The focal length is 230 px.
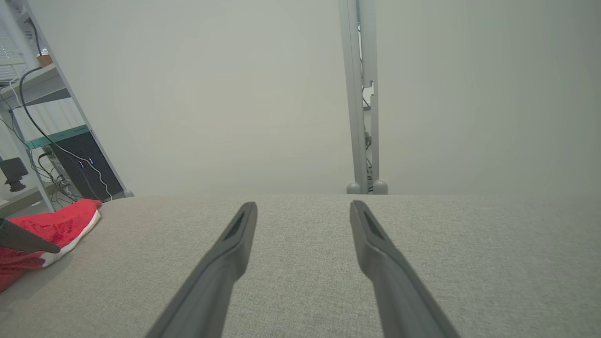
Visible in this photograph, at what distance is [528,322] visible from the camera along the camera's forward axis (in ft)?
0.50

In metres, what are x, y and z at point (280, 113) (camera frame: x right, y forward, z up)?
(-0.055, 0.624, 0.198)

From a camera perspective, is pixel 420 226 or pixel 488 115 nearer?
pixel 420 226

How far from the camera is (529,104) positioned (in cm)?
45.8

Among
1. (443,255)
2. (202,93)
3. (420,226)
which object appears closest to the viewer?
(443,255)

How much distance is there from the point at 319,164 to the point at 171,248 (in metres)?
0.44

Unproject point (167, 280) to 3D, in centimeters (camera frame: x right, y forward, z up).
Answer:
(-14.3, 24.7, -10.2)

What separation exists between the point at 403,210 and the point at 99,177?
1.77m

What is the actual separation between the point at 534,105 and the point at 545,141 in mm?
87

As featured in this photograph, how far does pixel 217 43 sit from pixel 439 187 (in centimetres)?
68.2

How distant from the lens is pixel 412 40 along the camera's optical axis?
0.48 metres

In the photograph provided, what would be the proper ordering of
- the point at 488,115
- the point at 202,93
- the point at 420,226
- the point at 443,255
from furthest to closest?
the point at 202,93 > the point at 488,115 > the point at 420,226 > the point at 443,255

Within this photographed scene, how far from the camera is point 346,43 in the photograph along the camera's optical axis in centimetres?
51.2

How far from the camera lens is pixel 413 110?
21.06 inches

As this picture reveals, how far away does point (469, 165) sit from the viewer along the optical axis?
0.55 metres

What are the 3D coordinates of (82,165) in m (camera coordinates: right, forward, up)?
(-1.308, 1.350, 0.129)

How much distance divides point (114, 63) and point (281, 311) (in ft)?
2.95

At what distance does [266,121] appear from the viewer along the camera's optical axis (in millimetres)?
644

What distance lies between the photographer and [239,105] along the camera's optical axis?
647 mm

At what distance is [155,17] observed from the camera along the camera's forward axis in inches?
23.62

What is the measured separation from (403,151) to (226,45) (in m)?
0.52

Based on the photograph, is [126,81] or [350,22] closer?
[350,22]

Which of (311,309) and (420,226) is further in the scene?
(420,226)
